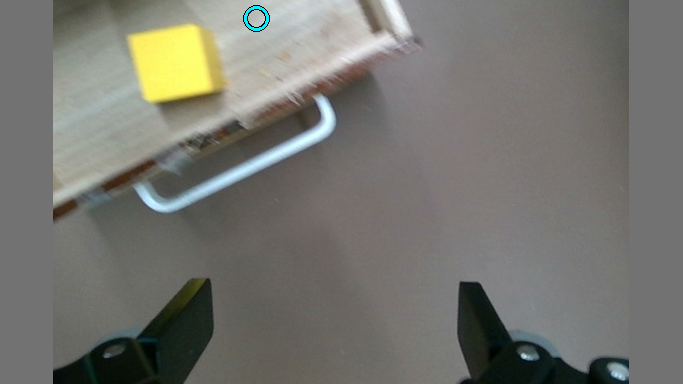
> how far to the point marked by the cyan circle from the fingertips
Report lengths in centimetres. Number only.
25.7
